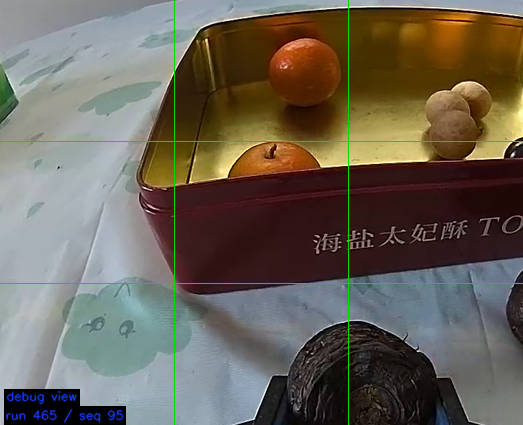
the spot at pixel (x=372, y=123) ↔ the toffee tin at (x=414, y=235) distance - 4.3 inches.
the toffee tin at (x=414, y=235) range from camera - 5.8 inches.
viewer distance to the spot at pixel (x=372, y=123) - 9.4 inches.
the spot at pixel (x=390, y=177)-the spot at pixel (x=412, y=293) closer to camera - The spot at pixel (x=390, y=177).
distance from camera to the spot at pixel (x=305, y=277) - 6.3 inches.
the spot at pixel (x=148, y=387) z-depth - 5.5 inches.
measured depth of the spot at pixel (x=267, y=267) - 6.2 inches.
